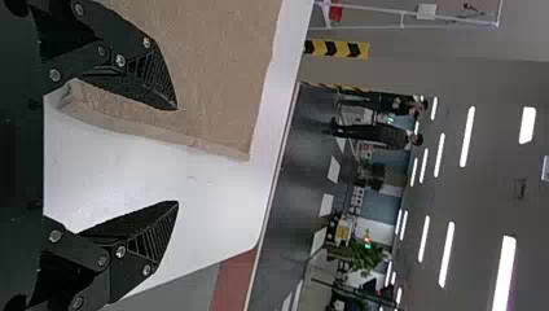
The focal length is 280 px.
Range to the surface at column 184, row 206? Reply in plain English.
The surface at column 184, row 206 has a depth from the camera of 37.0 centimetres.
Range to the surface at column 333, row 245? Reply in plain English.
The surface at column 333, row 245 has a depth from the camera of 832.0 centimetres.
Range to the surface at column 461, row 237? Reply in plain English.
The surface at column 461, row 237 has a depth from the camera of 494.1 centimetres.
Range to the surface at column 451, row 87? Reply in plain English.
The surface at column 451, row 87 has a depth from the camera of 241.7 centimetres.
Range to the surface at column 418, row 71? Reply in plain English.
The surface at column 418, row 71 has a depth from the camera of 228.8 centimetres.
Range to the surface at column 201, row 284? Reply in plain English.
The surface at column 201, row 284 has a depth from the camera of 217.1 centimetres.
